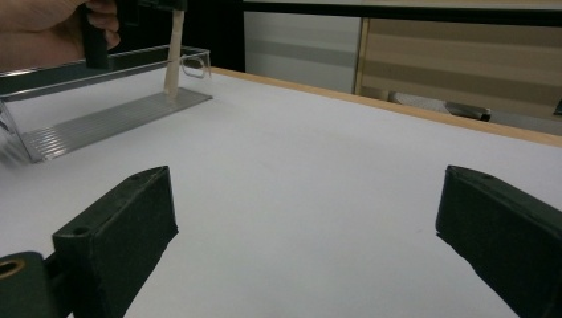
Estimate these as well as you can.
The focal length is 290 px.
* **depth at the spot at pixel (x=442, y=96) (centimetres):** 133.5
* **camera-to-rack at (x=100, y=125) distance (centimetres):** 35.2
* **direct distance the case at (x=147, y=107)–the rack at (x=100, y=125) (centimetres):** 6.4
* **3D distance between the spot at pixel (x=355, y=57) and the spot at pixel (x=442, y=96) (centimetres):** 44.7
* **range delta the spot at pixel (x=534, y=107) minus the spot at pixel (x=296, y=263) (centimetres):** 96.2
* **the case at (x=147, y=107) camera range (centimetres):** 39.2
